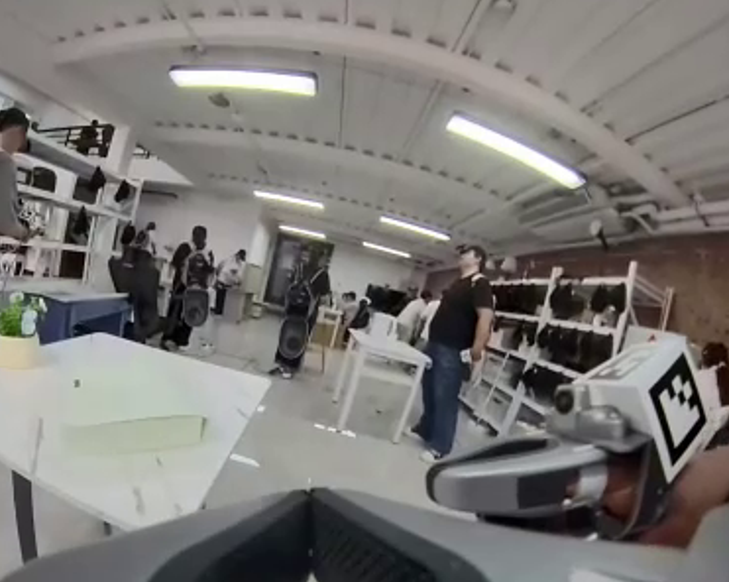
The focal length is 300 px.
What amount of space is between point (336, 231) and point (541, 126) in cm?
333.2

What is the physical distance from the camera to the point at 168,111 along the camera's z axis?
302.4cm

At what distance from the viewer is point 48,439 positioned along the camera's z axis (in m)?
0.27

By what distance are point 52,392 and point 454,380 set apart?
253.4cm

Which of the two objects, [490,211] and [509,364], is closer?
[509,364]

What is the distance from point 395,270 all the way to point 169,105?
163.29 inches

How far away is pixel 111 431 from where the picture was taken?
1.047 ft

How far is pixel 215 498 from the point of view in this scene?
42.27 inches

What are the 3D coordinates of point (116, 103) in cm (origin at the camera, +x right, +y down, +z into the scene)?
(-273.2, -241.6, 254.9)

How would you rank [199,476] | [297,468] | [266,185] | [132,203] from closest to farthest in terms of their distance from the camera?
[199,476]
[297,468]
[132,203]
[266,185]

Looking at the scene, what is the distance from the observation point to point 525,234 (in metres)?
4.60

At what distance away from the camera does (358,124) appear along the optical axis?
311.3 centimetres

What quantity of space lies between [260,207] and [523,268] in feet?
13.63

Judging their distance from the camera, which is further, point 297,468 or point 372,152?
point 372,152

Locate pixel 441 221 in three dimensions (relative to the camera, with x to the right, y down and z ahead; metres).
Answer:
(1.303, -1.188, 5.137)

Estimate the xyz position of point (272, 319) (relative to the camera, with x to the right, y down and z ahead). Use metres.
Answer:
(-1.619, 0.481, 5.039)

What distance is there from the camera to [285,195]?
4.70m

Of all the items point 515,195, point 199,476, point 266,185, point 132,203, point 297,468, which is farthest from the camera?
point 266,185

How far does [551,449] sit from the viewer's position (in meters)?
0.17

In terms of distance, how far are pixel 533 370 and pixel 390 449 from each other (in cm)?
176.5

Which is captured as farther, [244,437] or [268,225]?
[268,225]

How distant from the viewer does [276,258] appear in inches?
200.03

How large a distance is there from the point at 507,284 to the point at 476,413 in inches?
67.04
